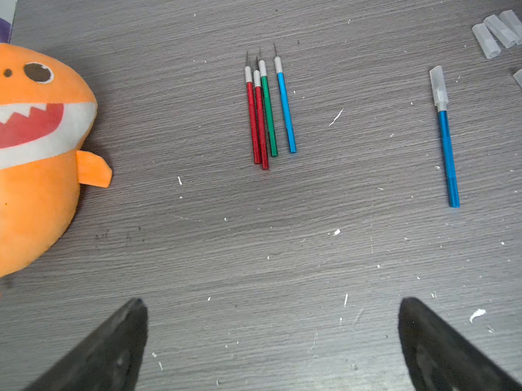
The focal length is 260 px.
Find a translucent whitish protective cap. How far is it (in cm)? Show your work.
Location: (492, 50)
Edges: (477, 23), (495, 56)
Span in the image = √((495 - 477)² + (56 - 23)²) = 38 px
Actual span ≈ 4.3 cm
Depth = focal length · actual span / span in the image = 260 · 4.3 / 38 = 29.4 cm
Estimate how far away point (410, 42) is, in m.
0.311
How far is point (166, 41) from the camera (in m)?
0.351
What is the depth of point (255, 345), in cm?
24.1
